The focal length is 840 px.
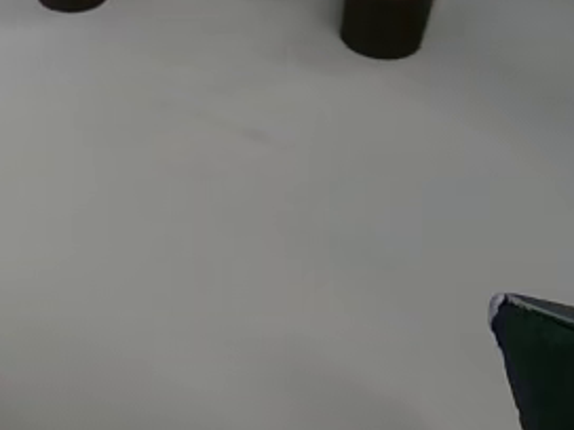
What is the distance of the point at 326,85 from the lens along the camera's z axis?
0.225m

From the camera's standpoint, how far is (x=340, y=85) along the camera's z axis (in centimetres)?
22.5

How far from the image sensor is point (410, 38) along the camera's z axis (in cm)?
23.3

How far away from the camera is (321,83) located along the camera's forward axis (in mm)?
226

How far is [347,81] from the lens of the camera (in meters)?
0.227
